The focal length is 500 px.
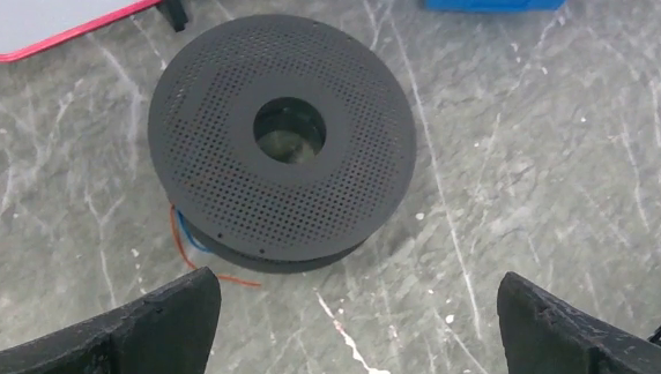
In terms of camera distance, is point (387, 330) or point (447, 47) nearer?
point (387, 330)

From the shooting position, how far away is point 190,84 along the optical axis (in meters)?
0.379

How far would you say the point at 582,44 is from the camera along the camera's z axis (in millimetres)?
547

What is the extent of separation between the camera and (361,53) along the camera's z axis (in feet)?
1.358

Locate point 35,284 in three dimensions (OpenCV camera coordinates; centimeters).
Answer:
(-21.6, 7.2, 38.2)

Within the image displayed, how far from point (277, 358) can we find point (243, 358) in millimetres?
27

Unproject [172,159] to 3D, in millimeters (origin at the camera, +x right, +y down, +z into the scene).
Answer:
(-108, -18, 359)

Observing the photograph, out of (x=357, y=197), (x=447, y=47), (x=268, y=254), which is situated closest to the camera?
(x=268, y=254)

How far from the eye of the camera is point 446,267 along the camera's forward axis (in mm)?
438

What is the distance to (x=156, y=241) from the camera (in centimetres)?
40.5

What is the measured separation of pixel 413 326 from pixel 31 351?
1.187 feet

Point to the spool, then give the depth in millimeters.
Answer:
(281, 140), 447 millimeters

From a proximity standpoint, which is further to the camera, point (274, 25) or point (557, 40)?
point (557, 40)

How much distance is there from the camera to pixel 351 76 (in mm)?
406

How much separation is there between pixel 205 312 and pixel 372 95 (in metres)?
0.294

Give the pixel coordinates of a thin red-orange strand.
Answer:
(176,234)

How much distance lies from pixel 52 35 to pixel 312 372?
33.9cm

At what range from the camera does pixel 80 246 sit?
0.395 m

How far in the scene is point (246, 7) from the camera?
48.7 cm
